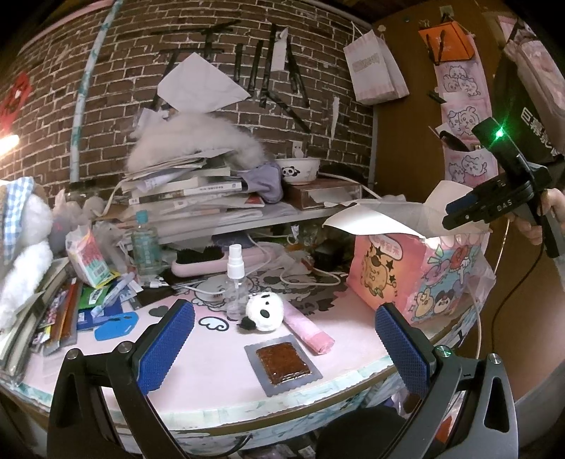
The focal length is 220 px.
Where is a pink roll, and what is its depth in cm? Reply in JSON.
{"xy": [310, 332], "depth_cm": 23.7}
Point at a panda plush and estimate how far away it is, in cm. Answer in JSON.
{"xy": [264, 313], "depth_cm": 24.6}
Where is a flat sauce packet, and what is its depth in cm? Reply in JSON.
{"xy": [283, 364], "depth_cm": 19.9}
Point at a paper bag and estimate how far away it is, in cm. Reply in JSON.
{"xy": [417, 279], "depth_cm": 21.0}
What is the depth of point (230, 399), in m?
0.153
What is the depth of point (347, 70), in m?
0.707
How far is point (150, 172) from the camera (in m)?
0.363
